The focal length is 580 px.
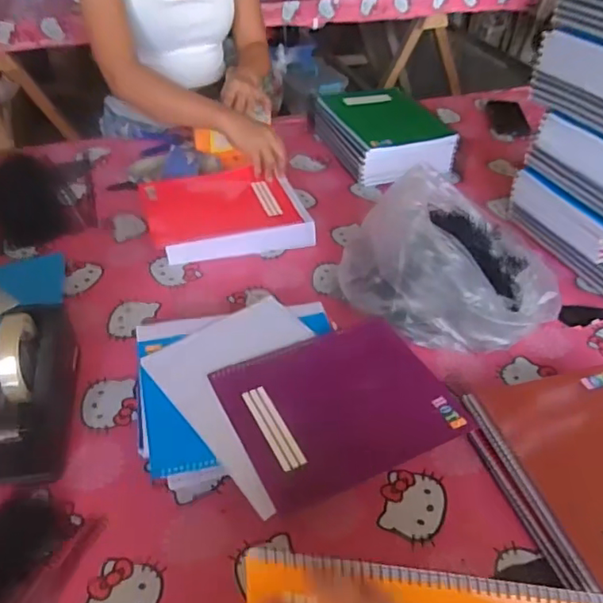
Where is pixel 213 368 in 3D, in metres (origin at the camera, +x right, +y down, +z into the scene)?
(-0.105, 0.081, 0.693)

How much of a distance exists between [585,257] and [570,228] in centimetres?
5.6

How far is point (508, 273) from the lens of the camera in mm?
869

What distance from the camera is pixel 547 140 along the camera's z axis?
966mm

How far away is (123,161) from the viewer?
1.228 meters

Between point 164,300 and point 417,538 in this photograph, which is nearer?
point 417,538

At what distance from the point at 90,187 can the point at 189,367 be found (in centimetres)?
61.3

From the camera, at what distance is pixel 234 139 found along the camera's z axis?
1.079 m

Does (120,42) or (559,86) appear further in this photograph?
(120,42)

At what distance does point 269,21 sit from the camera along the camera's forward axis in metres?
2.300

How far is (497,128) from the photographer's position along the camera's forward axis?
1.518 meters

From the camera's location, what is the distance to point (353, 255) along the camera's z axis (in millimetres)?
897

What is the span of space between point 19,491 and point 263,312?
0.355 metres

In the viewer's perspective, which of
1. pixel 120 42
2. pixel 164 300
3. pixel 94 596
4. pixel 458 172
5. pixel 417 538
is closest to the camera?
pixel 94 596

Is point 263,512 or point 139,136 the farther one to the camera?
point 139,136

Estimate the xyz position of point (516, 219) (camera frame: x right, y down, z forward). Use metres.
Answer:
(0.395, -0.151, 1.080)

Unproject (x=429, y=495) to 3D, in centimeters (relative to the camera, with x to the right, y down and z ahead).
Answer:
(14.7, 22.3, 66.5)

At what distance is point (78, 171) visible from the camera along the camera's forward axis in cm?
118.6

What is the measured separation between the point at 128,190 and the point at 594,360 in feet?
2.848

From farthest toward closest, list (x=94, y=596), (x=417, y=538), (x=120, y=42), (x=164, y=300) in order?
(x=120, y=42) → (x=164, y=300) → (x=417, y=538) → (x=94, y=596)

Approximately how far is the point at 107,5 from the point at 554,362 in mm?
988

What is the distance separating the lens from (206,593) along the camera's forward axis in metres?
0.569

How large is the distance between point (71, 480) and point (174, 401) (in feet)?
0.485
